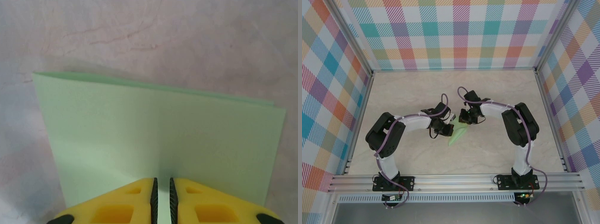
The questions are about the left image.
Question: The spot at pixel (92, 168) further away than the paper sheet near (162, 131)?
Answer: Yep

Question: Distance of the spot at pixel (3, 189) from the lens? [meters] Answer in a sentence.
Answer: It's 0.185 m away.

Question: Next: the spot at pixel (244, 60) or the spot at pixel (27, 66), which is closer to the camera? Tell me briefly.
Answer: The spot at pixel (244, 60), by the look of it.

Question: Judging from the image, how far is the spot at pixel (56, 2) from the paper sheet near (162, 131)? [meters] Tell me briefly.
Answer: Approximately 0.066 m.

Question: Judging by depth only, is the spot at pixel (56, 2) nearer to the viewer than the spot at pixel (295, 74)?
Answer: Nope

Question: I'm wondering how far the spot at pixel (295, 74) is from the spot at pixel (92, 168). [meters] Tell me briefly.
Answer: Roughly 0.092 m in a straight line.

Question: Please give distance of the spot at pixel (3, 189) from the spot at pixel (221, 6). [meters] Tell me briefly.
Answer: Straight line: 0.200 m.

Question: If I'm looking through this camera, how far away is the spot at pixel (221, 6)? [meters] Tell me briefly.
Answer: Approximately 0.063 m.

